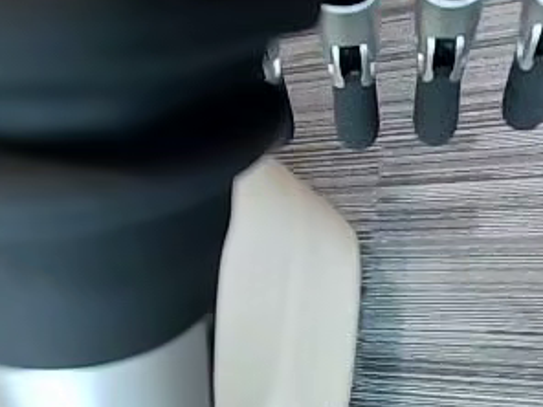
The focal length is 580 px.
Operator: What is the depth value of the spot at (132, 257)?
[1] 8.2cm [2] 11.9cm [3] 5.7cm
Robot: 3
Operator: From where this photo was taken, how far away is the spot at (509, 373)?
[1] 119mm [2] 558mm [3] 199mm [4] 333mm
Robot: 2
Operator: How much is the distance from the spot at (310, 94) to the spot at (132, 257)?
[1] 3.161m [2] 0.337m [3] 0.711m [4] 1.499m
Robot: 3
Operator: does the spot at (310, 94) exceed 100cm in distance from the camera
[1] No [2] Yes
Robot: 1
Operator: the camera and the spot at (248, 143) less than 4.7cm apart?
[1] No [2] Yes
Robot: 1
